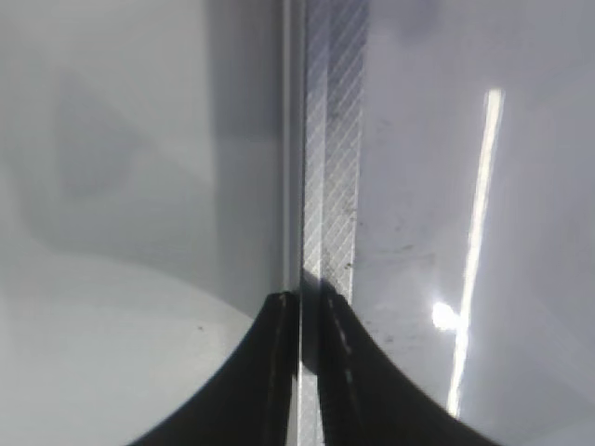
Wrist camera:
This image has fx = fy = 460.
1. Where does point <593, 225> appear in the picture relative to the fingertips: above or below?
Above
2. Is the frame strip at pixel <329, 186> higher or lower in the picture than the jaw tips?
Higher
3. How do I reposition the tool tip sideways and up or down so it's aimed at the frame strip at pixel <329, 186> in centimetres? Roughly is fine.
1 cm to the right, 4 cm up
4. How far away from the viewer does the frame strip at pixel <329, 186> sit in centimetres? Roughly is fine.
About 11 cm
